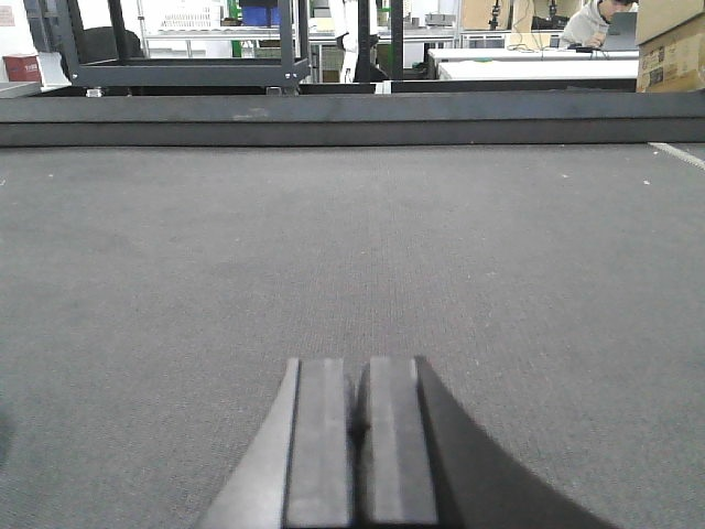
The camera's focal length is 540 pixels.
**between the point at <299, 71> and the point at <236, 455> which is further from camera**
the point at <299, 71>

**i need the depth for the point at <272, 297>
Report lengths in mm.**
453 mm

**The point at <170, 310> and the point at <206, 214>: which is further from the camera?**
the point at <206, 214>

**I'd like the distance from the camera to the point at <358, 234>. Report lengths in mm.**
574 mm

**Is the separation between the point at <350, 475> and the camera under 200 mm? Reply YES or NO.**
YES

